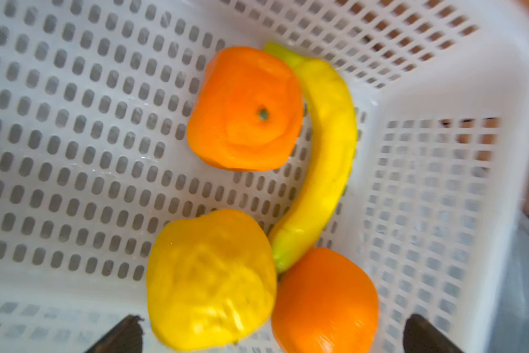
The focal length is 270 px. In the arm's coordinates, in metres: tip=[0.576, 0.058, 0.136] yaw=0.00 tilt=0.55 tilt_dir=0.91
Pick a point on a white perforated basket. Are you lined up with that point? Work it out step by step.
White perforated basket: at (59, 41)
Spot straight below the gripper: (240, 282)
Gap right in the image ≈ -0.092 m
Gap up in the image ≈ 0.123 m
Image right, in the arm's axes = (cos(yaw), sin(yaw)) = (cos(0.00), sin(0.00)) = (1.000, 0.000)
Image up, in the arm's axes = (-sin(yaw), cos(yaw)) = (0.000, 1.000)
Move = gap right × image right + gap up × image up = -0.092 × (1.000, 0.000) + 0.123 × (0.000, 1.000) = (-0.092, 0.123) m
New position = tip + move = (0.576, 0.058) + (-0.092, 0.123) = (0.484, 0.181) m
Distance to move = √((-0.092)² + 0.123²) = 0.154 m
Lined up (within 0.02 m)? 0.154 ≥ 0.02, so no
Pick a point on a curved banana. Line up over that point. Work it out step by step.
Curved banana: at (298, 229)
Spot straight below the gripper: (240, 282)
Gap right in the image ≈ 0.051 m
Gap up in the image ≈ 0.013 m
Image right, in the arm's axes = (cos(yaw), sin(yaw)) = (cos(0.00), sin(0.00)) = (1.000, 0.000)
Image up, in the arm's axes = (-sin(yaw), cos(yaw)) = (0.000, 1.000)
Move = gap right × image right + gap up × image up = 0.051 × (1.000, 0.000) + 0.013 × (0.000, 1.000) = (0.051, 0.013) m
New position = tip + move = (0.576, 0.058) + (0.051, 0.013) = (0.627, 0.071) m
Distance to move = √(0.051² + 0.013²) = 0.053 m
Lined up to begin with (within 0.02 m)? 0.053 ≥ 0.02, so no
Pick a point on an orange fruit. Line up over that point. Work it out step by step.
Orange fruit: at (327, 303)
Spot straight below the gripper: (240, 282)
Gap right in the image ≈ 0.055 m
Gap up in the image ≈ -0.022 m
Image right, in the arm's axes = (cos(yaw), sin(yaw)) = (cos(0.00), sin(0.00)) = (1.000, 0.000)
Image up, in the arm's axes = (-sin(yaw), cos(yaw)) = (0.000, 1.000)
Move = gap right × image right + gap up × image up = 0.055 × (1.000, 0.000) + (-0.022) × (0.000, 1.000) = (0.055, -0.022) m
New position = tip + move = (0.576, 0.058) + (0.055, -0.022) = (0.631, 0.036) m
Distance to move = √(0.055² + (-0.022)²) = 0.059 m
Lined up to begin with (within 0.02 m)? 0.059 ≥ 0.02, so no
